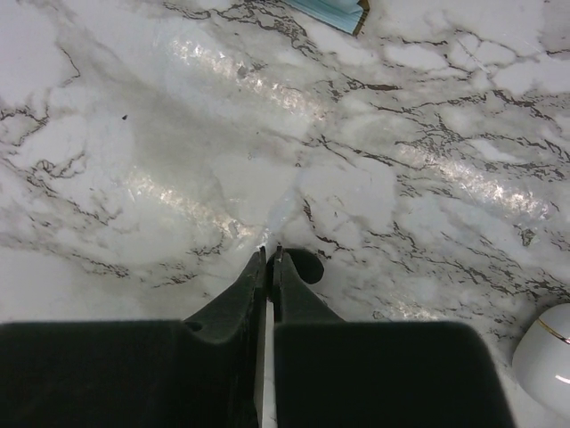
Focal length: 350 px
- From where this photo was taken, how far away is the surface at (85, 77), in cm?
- Estimated at 15.8 cm.
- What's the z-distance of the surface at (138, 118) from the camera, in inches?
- Maybe 6.2 in.
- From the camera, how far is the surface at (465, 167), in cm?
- It's about 14.2 cm away.
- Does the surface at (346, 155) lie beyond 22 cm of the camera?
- No
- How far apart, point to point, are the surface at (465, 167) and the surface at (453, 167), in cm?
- 0.5 cm
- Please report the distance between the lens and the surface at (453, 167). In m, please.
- Looks like 0.142 m.
